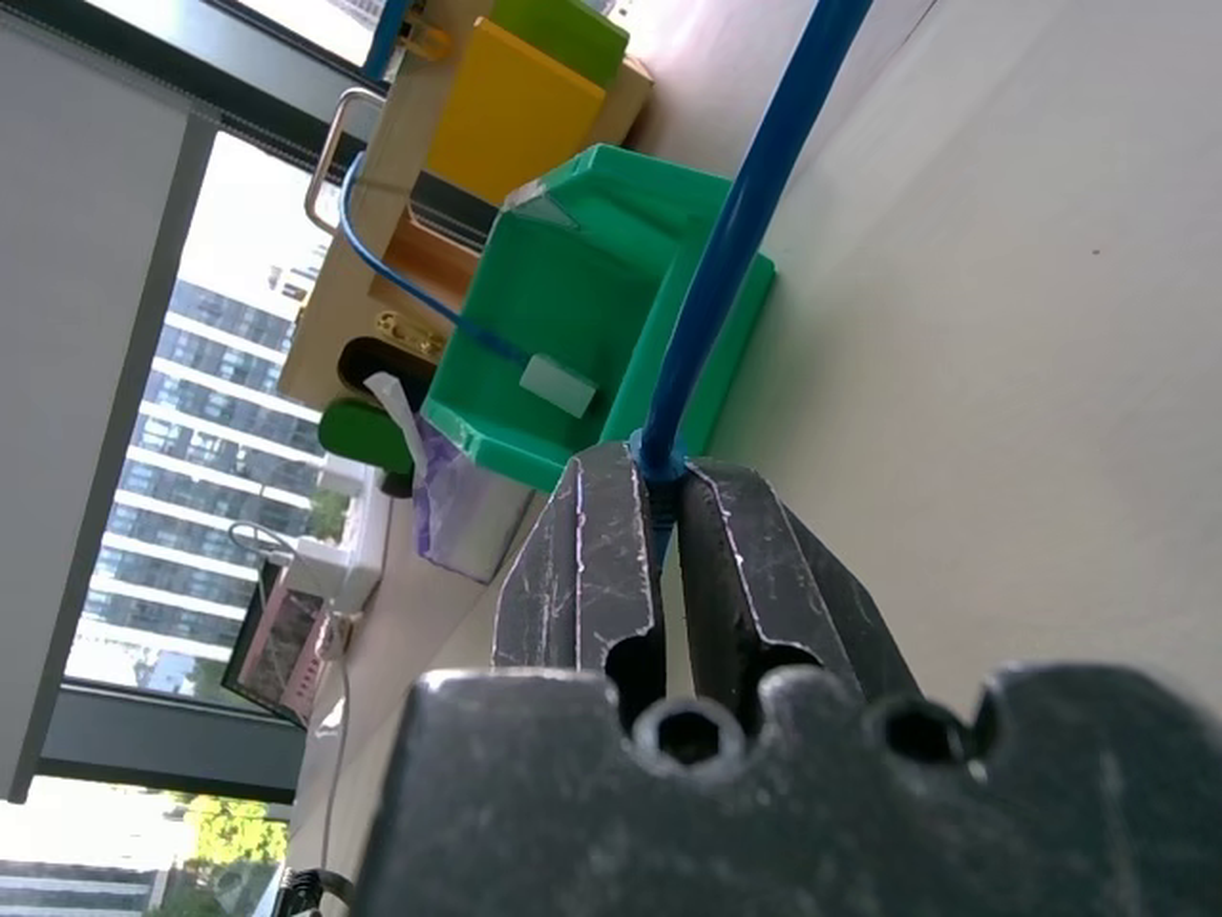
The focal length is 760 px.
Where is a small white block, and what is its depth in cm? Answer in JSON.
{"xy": [545, 377], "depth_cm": 35.6}
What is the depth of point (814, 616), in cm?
6.9
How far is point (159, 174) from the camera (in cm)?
74.9
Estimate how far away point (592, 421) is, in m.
0.358
